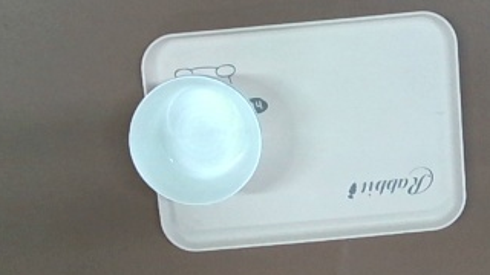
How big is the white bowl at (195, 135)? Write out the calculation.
Real size: about 11.9 cm
Opposite edges: (129, 140), (261, 140)
Apparent size = 261 - 129 = 132 px
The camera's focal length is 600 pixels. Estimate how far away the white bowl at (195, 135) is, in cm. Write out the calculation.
Distance from the camera = focal length * real size / apparent size = 600 * 11.9 / 132 = 54.1 cm
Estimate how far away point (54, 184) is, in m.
0.596
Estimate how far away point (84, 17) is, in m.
0.574
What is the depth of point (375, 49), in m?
0.577
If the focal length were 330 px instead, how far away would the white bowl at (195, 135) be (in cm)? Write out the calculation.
Distance from the camera = focal length * real size / apparent size = 330 * 11.9 / 132 = 29.8 cm
